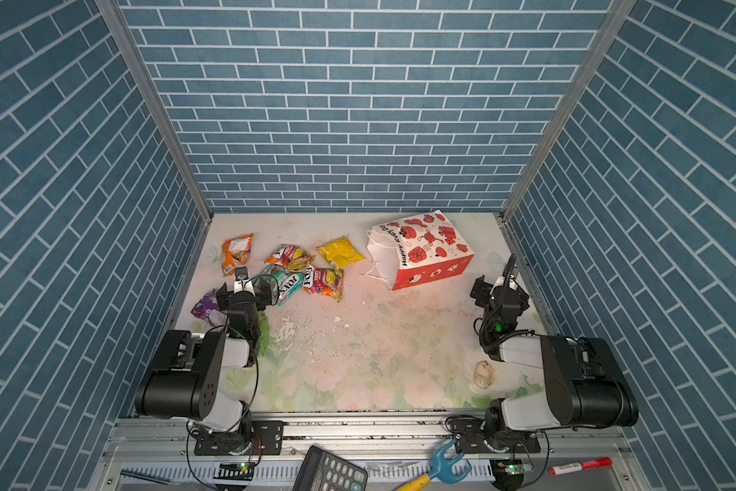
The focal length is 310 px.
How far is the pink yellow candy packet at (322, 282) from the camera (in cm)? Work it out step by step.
Edges: (303, 280), (342, 284)
True span ≈ 12.7 cm
Span in the image = √((342 − 303)² + (284 − 280)²) = 39 px
Distance from the camera = focal length × true span / span in the image = 310 × 12.7 / 39 = 100.9 cm
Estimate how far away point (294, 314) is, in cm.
97.0
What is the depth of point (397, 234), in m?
0.97
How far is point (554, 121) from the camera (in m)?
0.97
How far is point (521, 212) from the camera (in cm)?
120.5
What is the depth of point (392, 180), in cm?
116.5
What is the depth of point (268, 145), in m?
1.05
